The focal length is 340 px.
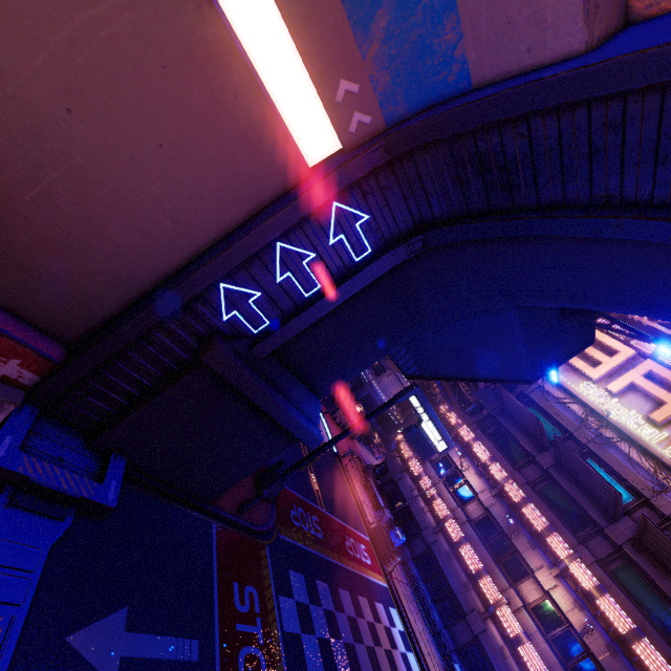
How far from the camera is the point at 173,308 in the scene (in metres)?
6.67

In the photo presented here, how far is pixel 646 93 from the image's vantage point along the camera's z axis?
4031 millimetres

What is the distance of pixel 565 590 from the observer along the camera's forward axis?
18.4 m

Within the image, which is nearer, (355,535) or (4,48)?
(4,48)

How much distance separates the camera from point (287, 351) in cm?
845

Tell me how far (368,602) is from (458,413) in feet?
54.0

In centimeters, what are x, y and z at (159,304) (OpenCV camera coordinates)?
(-342, -60, 654)

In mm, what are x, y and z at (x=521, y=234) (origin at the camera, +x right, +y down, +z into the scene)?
(3493, -1899, 6297)

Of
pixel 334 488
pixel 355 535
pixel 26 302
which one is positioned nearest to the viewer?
pixel 26 302

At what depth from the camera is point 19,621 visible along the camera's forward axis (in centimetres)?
500

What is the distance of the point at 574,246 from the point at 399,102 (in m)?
4.32

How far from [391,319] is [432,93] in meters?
4.91

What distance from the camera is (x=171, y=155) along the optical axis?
5.94 m

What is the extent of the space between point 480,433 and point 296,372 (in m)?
22.2

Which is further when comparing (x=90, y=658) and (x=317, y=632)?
(x=317, y=632)

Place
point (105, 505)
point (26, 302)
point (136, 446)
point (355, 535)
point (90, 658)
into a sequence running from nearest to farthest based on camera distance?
point (90, 658) → point (26, 302) → point (105, 505) → point (136, 446) → point (355, 535)

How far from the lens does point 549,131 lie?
5.03 meters

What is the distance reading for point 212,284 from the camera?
6.67m

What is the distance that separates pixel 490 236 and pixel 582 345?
814 cm

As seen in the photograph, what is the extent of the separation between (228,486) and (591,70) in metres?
11.3

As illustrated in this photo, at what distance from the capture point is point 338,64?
18.4 ft

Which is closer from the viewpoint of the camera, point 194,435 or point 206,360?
point 206,360

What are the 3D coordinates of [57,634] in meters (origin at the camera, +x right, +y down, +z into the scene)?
(-4.43, 4.76, 5.34)
